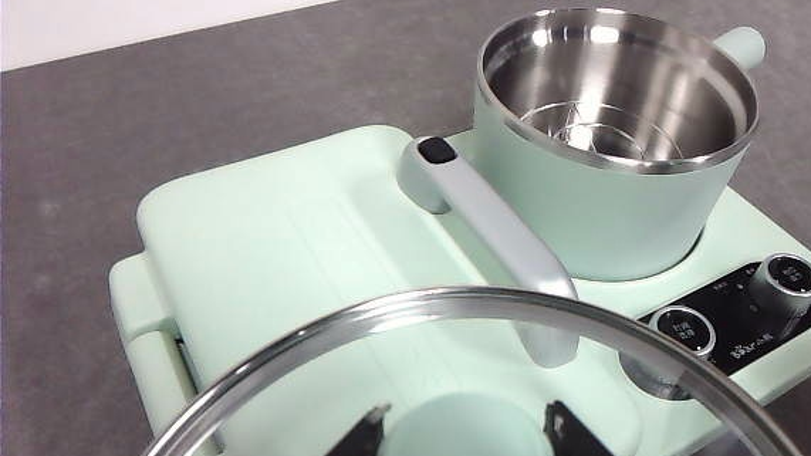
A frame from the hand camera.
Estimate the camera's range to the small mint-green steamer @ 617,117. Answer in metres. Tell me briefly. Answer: Approximately 0.43 m.
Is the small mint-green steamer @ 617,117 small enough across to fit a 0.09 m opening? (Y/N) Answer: N
